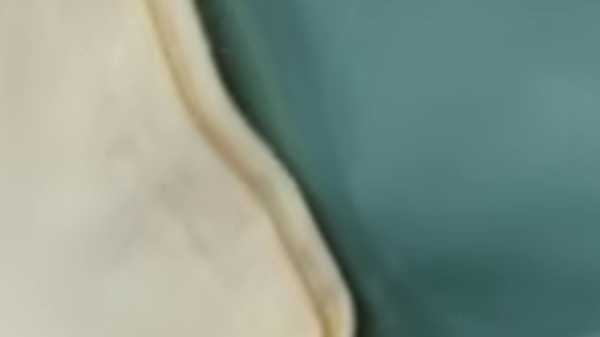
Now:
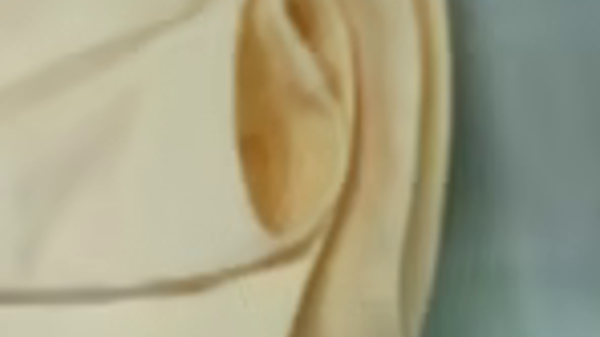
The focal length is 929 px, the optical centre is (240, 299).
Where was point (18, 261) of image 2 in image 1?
out of view
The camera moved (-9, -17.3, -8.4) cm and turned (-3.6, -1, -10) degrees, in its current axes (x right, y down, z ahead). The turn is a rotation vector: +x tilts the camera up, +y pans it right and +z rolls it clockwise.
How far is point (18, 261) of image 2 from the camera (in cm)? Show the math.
Match in image 1: out of view, so can't triangulate
Depth ≈ 24.5 cm
